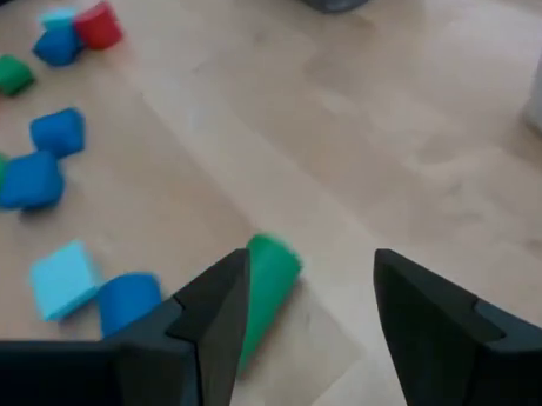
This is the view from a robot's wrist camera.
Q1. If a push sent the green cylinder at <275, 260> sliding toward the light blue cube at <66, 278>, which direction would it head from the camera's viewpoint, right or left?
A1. Left

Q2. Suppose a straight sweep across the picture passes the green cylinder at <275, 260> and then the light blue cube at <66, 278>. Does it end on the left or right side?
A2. Left

